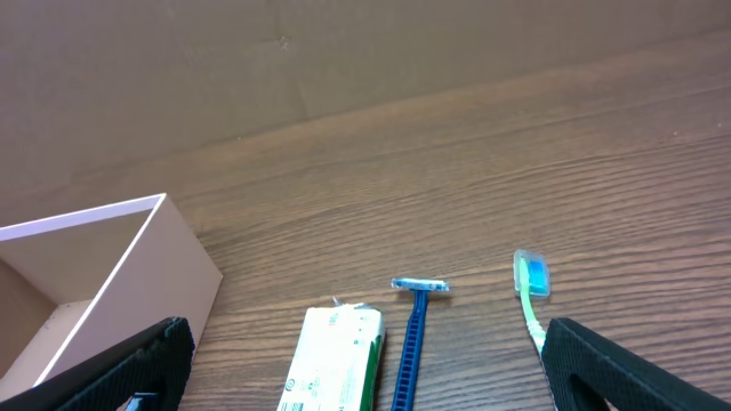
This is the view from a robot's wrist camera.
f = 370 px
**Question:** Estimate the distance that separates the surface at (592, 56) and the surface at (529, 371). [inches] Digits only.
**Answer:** 21.2

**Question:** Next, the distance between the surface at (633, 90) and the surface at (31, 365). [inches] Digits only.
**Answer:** 28.2

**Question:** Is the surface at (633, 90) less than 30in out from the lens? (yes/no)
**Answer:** yes

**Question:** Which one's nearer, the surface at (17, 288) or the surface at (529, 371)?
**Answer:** surface at (529, 371)

